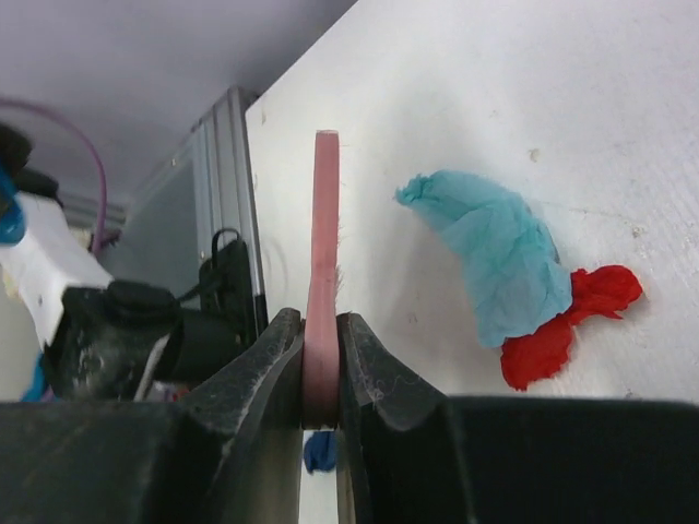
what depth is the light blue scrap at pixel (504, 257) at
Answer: About 25.6cm.
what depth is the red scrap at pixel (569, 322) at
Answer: About 22.7cm.
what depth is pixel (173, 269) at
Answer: About 53.7cm.
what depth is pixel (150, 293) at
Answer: About 34.5cm.
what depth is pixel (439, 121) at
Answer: About 32.3cm.
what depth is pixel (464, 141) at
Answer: About 30.6cm.
